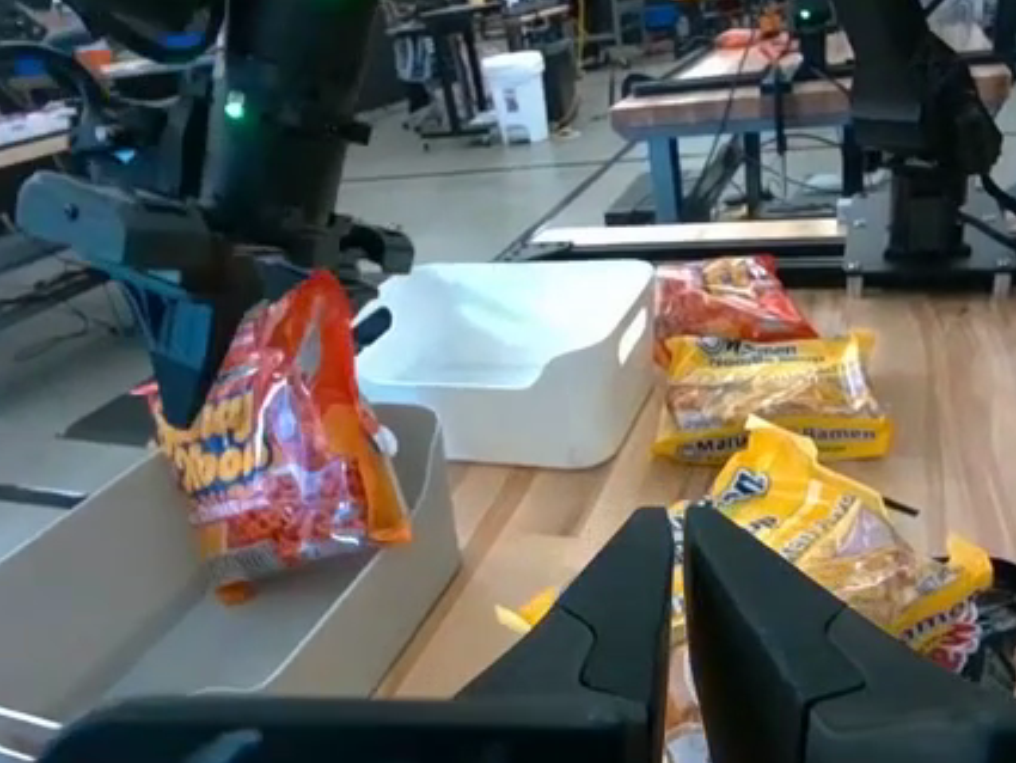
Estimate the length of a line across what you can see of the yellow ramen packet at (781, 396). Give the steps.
Real size ≈ 11.4 cm
Edge pixels: (666, 400), (872, 394)
Apparent size = √((872 − 666)² + (400 − 394)²) = 206 px
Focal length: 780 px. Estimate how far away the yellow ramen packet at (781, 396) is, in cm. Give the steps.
Distance = focal length × real size ÷ apparent size = 780 × 11.4 ÷ 206 = 43.2 cm
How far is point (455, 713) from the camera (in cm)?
3.5
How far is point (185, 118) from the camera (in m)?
0.317
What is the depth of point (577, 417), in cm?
43.3
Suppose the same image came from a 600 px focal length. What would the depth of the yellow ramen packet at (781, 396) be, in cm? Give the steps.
Distance = focal length × real size ÷ apparent size = 600 × 11.4 ÷ 206 = 33.2 cm
